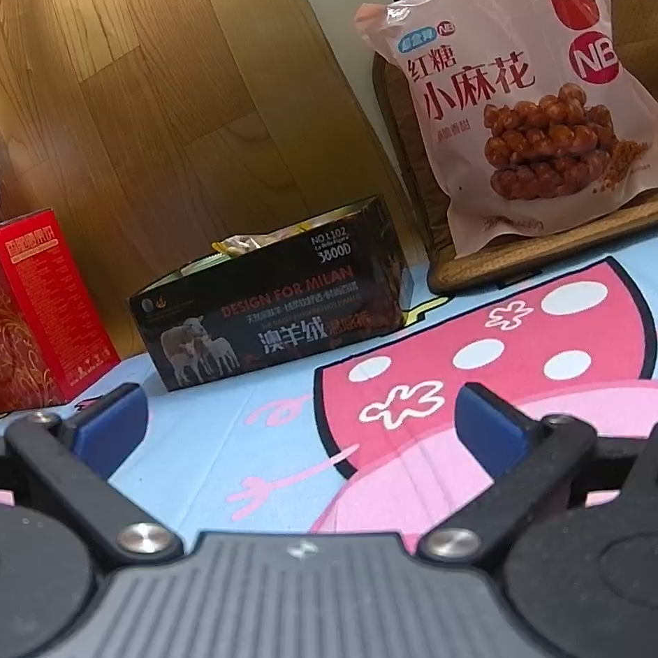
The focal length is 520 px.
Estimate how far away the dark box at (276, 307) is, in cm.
35.9
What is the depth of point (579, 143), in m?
0.33
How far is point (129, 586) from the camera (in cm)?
4.6
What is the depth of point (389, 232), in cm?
38.9
